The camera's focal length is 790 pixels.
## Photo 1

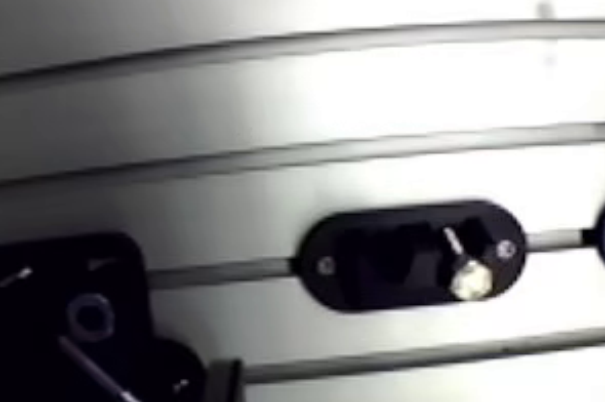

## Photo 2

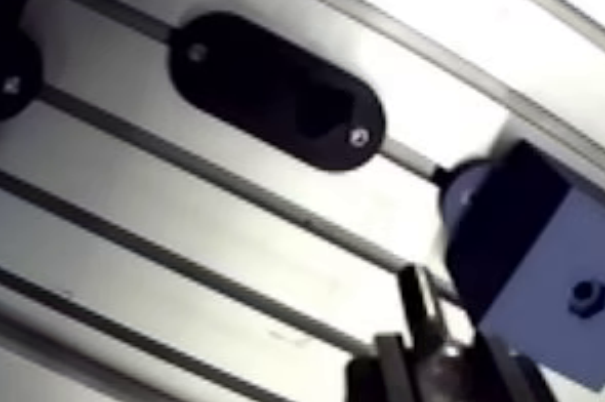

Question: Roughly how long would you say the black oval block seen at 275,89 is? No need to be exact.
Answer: Roughly 105 mm at its longest.

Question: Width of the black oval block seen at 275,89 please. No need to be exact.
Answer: 45 mm or so.

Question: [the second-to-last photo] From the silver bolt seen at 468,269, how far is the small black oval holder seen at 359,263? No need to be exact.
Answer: 53 mm

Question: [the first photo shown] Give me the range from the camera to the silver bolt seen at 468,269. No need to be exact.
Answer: Looks like 307 mm.

